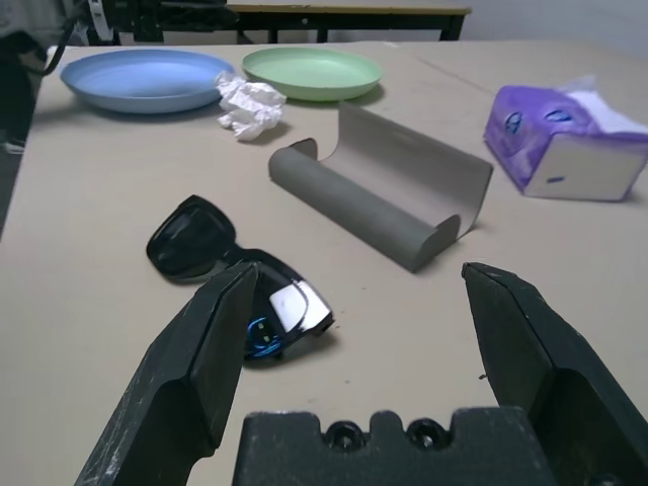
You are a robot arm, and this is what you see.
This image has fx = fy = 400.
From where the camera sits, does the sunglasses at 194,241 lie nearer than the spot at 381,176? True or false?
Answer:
True.
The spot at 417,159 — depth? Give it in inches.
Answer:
It's roughly 12.6 inches from the lens.
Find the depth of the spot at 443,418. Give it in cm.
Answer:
The spot at 443,418 sits about 18.0 centimeters away.
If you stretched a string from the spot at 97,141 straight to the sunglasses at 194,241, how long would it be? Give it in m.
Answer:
roughly 0.194 meters
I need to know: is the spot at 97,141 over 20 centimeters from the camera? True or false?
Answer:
True.
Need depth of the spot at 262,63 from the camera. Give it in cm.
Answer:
I'd say 56.5 centimeters.
